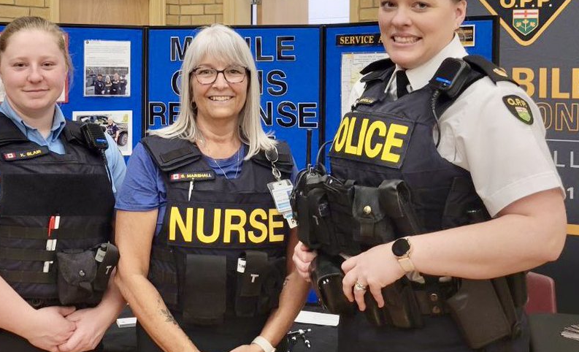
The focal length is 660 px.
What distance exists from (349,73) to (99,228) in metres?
1.88

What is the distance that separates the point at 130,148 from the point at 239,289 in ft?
7.83

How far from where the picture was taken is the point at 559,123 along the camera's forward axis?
144 inches

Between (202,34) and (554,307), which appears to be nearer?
(202,34)

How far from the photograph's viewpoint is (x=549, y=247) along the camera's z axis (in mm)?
1194

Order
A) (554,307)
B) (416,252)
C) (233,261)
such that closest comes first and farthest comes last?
(416,252), (233,261), (554,307)

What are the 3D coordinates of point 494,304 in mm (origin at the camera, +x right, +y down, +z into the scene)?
(395, 247, 1256)

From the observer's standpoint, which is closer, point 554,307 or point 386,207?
point 386,207

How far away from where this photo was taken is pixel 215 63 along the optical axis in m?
1.69

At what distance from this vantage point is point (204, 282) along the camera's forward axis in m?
1.63

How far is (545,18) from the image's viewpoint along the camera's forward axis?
11.9 feet

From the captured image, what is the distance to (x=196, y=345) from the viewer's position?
166 cm

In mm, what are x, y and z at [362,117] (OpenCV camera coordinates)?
(156, -124, 1398)

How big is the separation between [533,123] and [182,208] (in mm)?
866

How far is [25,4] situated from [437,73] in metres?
4.33

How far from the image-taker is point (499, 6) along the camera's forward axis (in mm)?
3727

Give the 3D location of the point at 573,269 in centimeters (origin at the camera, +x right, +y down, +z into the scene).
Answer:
(163, 54, 371)

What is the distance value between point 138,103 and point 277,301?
7.67 feet

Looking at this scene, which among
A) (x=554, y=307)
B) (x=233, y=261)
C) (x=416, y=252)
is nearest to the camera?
(x=416, y=252)

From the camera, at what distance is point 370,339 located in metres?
1.36

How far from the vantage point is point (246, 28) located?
11.7ft

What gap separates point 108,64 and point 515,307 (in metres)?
2.96

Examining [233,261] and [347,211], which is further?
[233,261]
